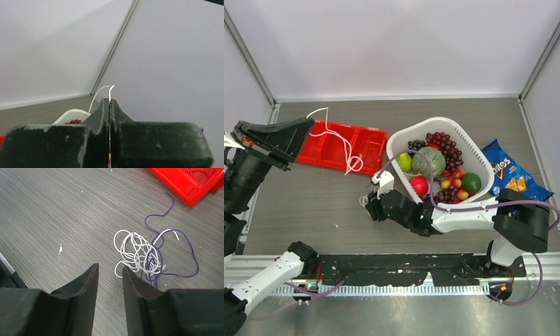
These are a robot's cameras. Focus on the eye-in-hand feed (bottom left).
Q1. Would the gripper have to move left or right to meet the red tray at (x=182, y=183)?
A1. The answer is right.

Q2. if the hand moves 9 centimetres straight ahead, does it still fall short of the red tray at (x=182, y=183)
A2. Yes.

